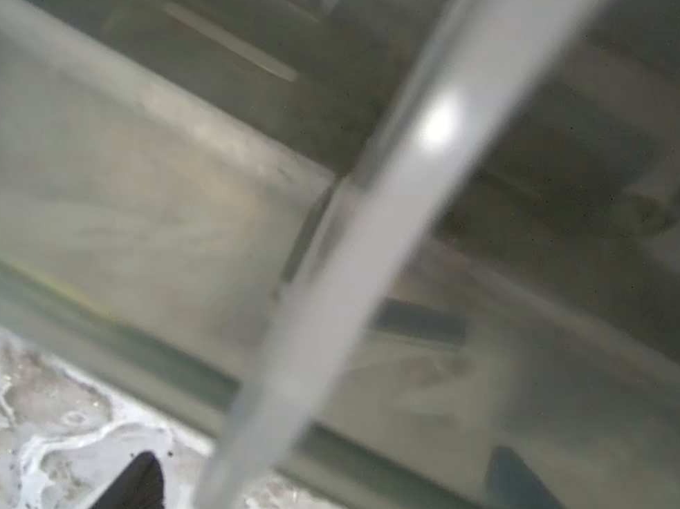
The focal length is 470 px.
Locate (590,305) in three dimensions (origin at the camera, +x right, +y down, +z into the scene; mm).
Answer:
(46, 8, 89)

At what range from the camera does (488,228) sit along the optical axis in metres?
0.085

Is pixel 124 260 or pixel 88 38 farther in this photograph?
pixel 124 260

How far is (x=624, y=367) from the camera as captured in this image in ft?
0.308

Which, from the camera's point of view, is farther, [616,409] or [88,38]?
[616,409]

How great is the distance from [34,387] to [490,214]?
0.128 metres

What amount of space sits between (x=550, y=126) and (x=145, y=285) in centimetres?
8.8

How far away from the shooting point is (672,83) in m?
0.069

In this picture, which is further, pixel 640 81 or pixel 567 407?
pixel 567 407

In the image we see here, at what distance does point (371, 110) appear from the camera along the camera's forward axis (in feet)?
0.252

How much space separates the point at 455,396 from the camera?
105mm

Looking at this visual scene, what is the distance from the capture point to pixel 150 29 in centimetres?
7.6

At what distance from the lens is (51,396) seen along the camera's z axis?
0.131m

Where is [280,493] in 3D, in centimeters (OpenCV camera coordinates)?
(-1.7, 6.1, 13.3)

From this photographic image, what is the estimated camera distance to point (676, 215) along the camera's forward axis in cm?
7.8

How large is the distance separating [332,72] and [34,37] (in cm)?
5.5

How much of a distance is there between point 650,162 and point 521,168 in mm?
19

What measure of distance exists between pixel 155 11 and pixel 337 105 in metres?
0.034

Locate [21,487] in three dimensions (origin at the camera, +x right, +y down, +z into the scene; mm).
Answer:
(-105, 71, 157)

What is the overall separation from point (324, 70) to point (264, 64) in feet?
0.034

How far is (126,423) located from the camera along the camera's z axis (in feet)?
0.429
